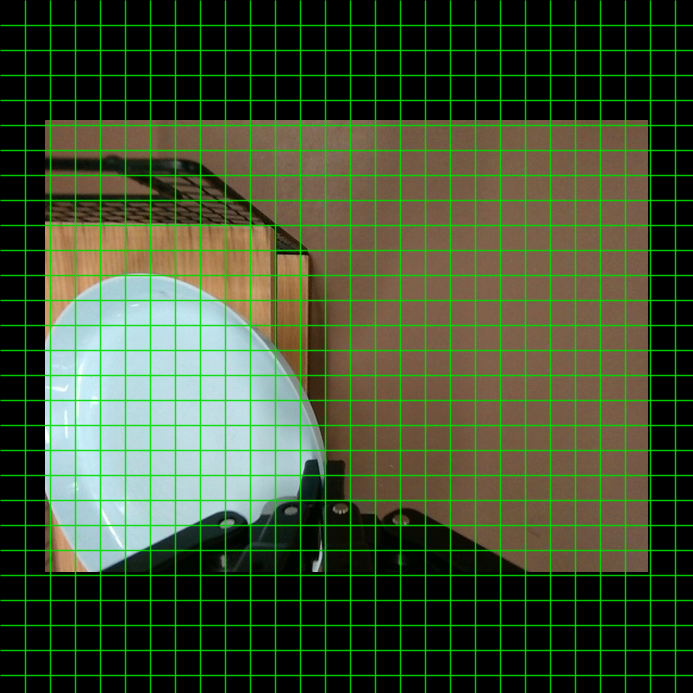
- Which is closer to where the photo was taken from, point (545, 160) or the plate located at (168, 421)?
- The plate located at (168, 421).
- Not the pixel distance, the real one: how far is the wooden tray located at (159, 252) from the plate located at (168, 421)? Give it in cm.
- Approx. 9.8 centimetres.
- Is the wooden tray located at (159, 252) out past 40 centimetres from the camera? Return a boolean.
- False
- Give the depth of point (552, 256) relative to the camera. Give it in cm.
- Approx. 36.0 centimetres.
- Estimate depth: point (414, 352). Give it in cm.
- Approx. 38.0 centimetres.
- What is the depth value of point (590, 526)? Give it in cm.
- Approx. 40.1 centimetres.
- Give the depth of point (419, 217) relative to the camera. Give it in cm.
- Approx. 35.9 centimetres.
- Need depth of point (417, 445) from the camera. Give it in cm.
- Approx. 39.6 centimetres.
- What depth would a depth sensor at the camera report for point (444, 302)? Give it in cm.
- Approx. 37.1 centimetres.
